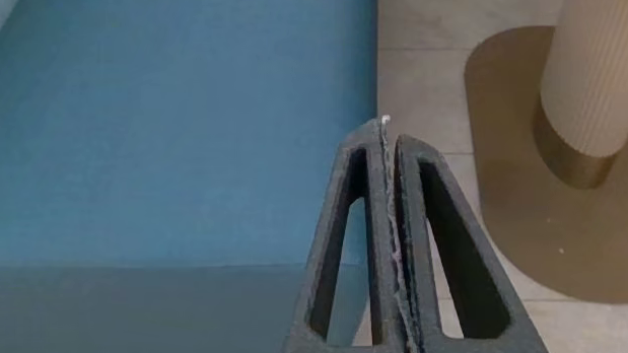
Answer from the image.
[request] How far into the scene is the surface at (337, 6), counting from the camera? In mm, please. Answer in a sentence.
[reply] Looking through the camera, the surface at (337, 6) is about 848 millimetres away.
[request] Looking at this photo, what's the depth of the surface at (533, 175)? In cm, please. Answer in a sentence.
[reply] The estimated depth of the surface at (533, 175) from the camera is 127 centimetres.
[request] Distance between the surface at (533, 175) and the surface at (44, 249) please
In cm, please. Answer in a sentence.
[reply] The direct distance between the surface at (533, 175) and the surface at (44, 249) works out to 93 centimetres.
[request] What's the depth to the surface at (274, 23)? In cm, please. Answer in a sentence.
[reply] The surface at (274, 23) appears at a camera distance of 83 centimetres.
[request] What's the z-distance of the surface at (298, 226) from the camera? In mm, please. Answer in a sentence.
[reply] The distance between the lens and the surface at (298, 226) is 620 millimetres.
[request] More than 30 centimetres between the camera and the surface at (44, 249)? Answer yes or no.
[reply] yes
